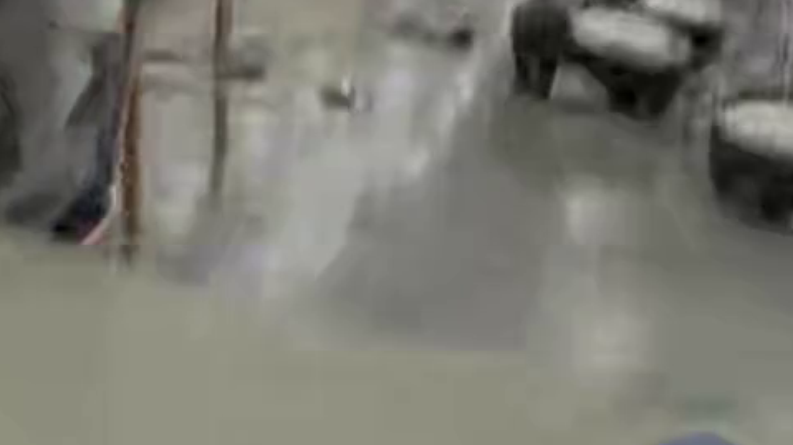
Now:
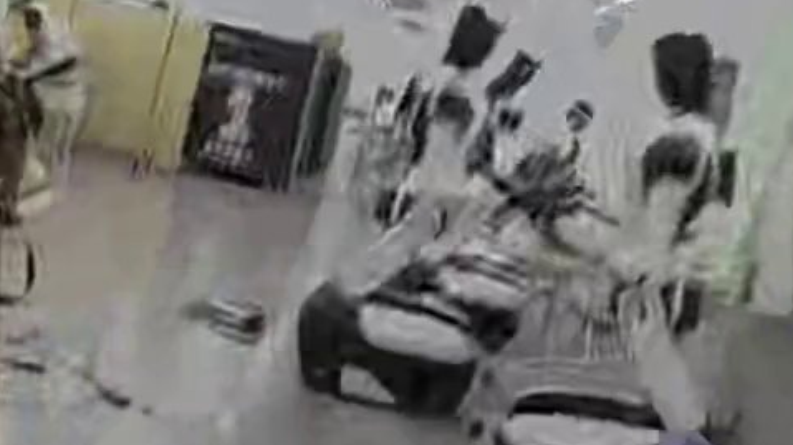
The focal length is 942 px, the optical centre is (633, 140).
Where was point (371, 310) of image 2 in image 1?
[585, 14]
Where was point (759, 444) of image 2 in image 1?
out of view
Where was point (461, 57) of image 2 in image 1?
out of view
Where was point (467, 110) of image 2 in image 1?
out of view
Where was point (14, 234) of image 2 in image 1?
out of view
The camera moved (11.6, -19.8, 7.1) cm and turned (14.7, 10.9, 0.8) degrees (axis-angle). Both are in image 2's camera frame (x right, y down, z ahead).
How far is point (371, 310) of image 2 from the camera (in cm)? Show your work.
Same point in image 1: (585, 14)
Lens distortion: too large to triangulate
Estimated depth ≈ 343.1 cm
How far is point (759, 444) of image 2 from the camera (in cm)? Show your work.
Same point in image 1: out of view, so can't triangulate
Estimated depth ≈ 320.5 cm
